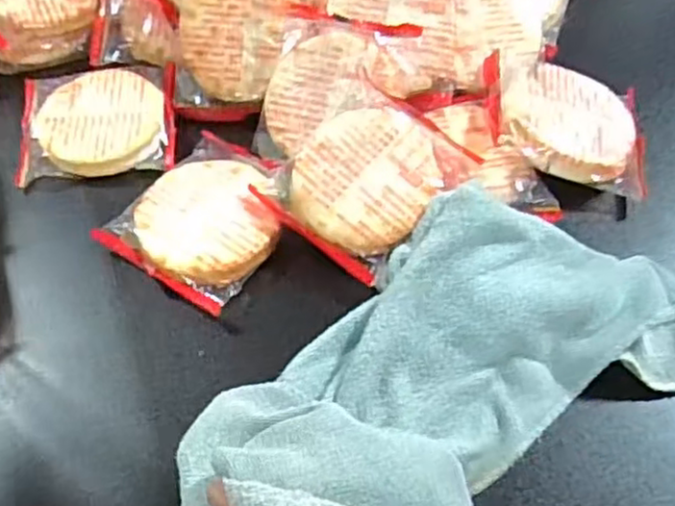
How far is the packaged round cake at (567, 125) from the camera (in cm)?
41.4
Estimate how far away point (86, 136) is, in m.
0.434
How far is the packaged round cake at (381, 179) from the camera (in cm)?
38.8
